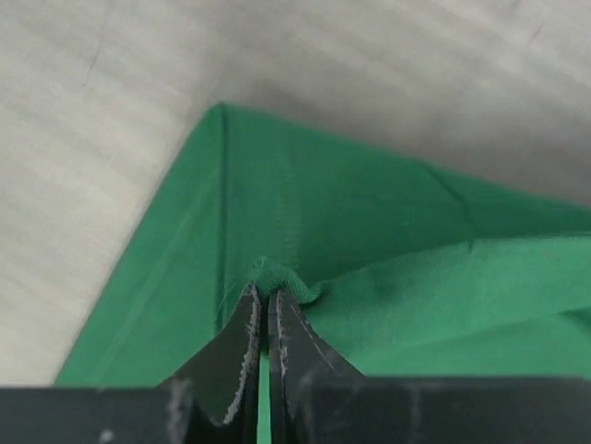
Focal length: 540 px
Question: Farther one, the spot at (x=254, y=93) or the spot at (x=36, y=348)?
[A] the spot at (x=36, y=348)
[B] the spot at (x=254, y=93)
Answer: A

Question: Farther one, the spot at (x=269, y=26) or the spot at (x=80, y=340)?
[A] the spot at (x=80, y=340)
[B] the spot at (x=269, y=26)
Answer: A

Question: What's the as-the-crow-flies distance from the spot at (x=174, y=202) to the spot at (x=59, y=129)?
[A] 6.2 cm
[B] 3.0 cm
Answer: A

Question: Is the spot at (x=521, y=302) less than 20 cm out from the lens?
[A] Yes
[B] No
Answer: B

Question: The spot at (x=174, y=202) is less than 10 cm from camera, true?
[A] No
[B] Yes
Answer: A

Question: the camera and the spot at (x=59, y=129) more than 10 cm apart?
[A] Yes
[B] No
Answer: A

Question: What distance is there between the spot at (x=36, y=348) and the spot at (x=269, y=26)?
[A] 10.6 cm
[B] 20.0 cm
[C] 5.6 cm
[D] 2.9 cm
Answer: B

